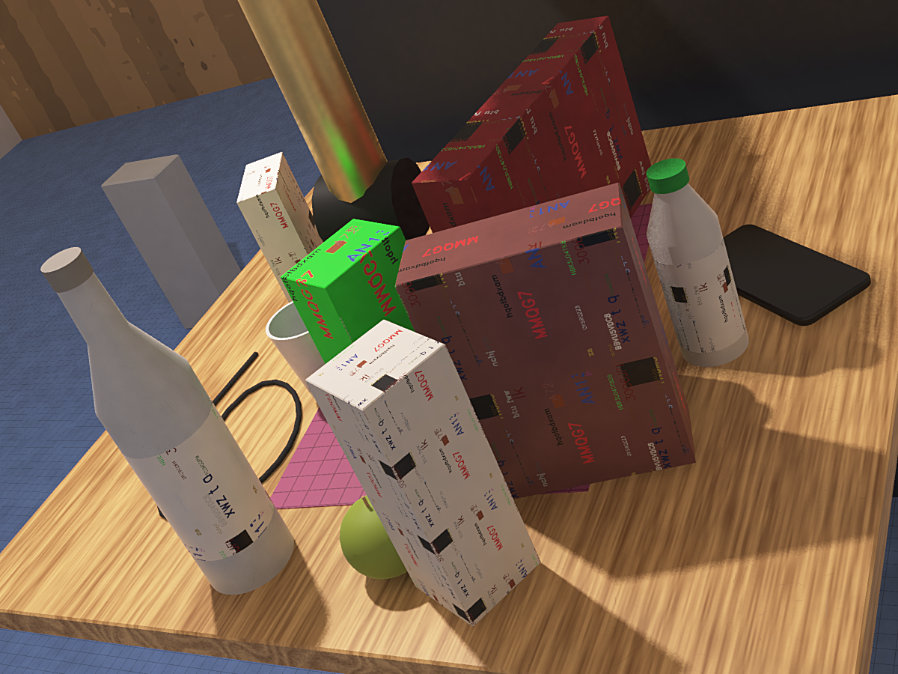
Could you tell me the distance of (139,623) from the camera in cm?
90.4

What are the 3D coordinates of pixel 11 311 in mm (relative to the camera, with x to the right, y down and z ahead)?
(-1329, -76, 3394)

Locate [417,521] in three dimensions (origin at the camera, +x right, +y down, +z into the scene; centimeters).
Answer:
(-2.1, 11.9, 72.3)

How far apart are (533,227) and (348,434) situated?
0.614ft

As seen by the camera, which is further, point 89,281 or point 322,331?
point 322,331

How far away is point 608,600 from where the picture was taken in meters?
0.752

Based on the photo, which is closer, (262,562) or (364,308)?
(262,562)

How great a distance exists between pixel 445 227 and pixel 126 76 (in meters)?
3.987

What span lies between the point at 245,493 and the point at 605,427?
28.0 centimetres

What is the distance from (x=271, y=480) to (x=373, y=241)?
235 mm

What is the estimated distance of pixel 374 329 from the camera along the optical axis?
741 mm

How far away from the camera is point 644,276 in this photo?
0.781 meters

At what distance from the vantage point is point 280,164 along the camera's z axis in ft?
3.676

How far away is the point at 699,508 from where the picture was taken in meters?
0.790

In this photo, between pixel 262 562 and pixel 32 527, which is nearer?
pixel 262 562

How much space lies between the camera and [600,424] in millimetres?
813

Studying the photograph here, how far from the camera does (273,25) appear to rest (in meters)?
0.955
